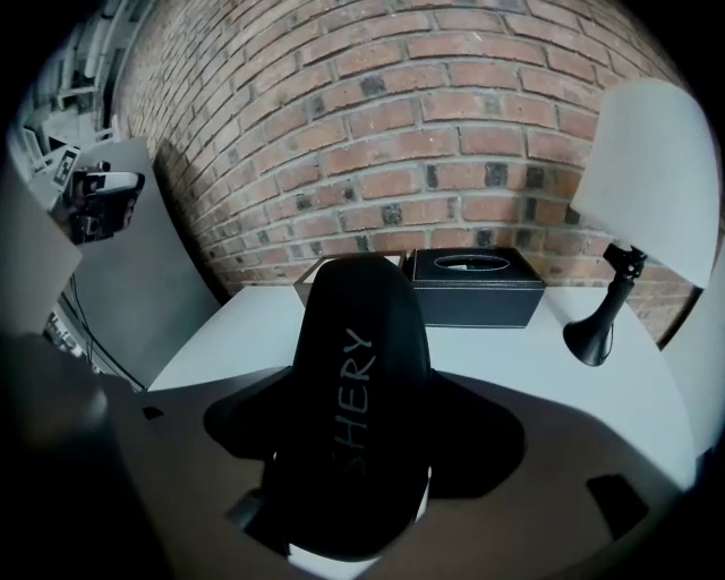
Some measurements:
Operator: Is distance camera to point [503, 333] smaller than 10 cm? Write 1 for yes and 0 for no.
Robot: 0
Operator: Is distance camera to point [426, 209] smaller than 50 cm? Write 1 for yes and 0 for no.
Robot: 1
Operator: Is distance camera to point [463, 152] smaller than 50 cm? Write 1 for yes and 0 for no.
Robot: 1
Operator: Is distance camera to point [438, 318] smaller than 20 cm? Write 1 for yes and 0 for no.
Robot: 0
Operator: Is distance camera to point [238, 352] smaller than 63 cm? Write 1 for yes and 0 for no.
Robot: 1
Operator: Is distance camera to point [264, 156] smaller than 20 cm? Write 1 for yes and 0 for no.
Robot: 0
